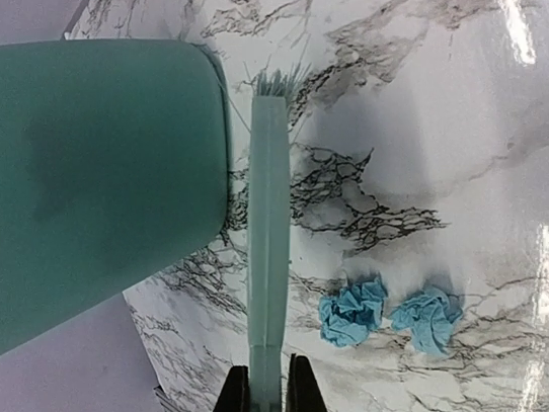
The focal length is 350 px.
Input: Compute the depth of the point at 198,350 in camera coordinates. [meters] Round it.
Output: The point at 198,350 sits about 0.43 meters away.
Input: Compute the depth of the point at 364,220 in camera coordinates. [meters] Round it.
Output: The point at 364,220 sits about 0.21 meters away.
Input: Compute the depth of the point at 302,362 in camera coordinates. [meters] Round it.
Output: The point at 302,362 sits about 0.09 meters away.
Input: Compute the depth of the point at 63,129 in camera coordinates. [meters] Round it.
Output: The point at 63,129 sits about 0.16 meters away.
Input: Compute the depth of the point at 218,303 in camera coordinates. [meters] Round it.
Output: The point at 218,303 sits about 0.35 meters away.
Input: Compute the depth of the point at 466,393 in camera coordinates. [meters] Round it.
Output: The point at 466,393 sits about 0.19 meters away.
